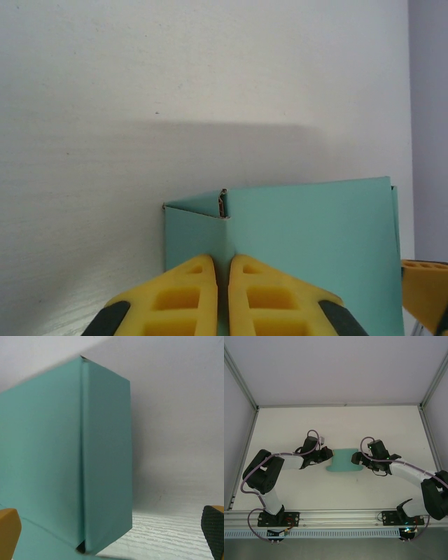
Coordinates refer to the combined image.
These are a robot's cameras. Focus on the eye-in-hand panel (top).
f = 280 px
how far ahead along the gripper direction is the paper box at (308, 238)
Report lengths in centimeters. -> 1.8 centimeters
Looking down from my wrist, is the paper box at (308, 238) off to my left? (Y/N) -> N
